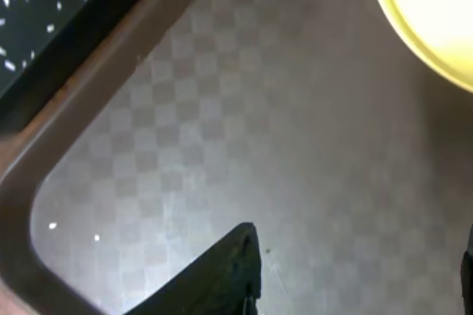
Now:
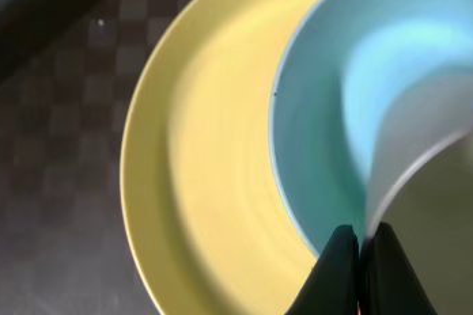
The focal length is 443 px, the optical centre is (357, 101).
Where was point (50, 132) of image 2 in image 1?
out of view
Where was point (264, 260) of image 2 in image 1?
[459, 26]
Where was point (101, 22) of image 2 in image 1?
out of view
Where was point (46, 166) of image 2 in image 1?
out of view
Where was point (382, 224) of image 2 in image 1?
on the gripper
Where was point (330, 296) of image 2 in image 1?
on the gripper
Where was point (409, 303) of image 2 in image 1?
on the gripper
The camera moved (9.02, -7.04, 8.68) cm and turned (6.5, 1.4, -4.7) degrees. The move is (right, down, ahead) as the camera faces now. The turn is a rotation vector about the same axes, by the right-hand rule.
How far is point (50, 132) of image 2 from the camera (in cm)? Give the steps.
Match in image 1: out of view, so can't triangulate
Estimated depth ≈ 17.8 cm
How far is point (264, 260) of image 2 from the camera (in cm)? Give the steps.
Match in image 1: (459, 26)
Lens distortion: small
Without the rotation = (459, 26) rotated by (-6.5, -1.4, 4.7) degrees = (450, 85)
Parallax in x = 450 - 264 = 186 px
Pixels from centre = 450 - 357 = 93 px
Depth = (focal length * move right - pixels from centre * move ahead) / parallax = (443 * 9.02 - 93 * 8.68) / 186 = (3995.86 - 807.24) / 186 = 3188.62 / 186 = 17.1 cm
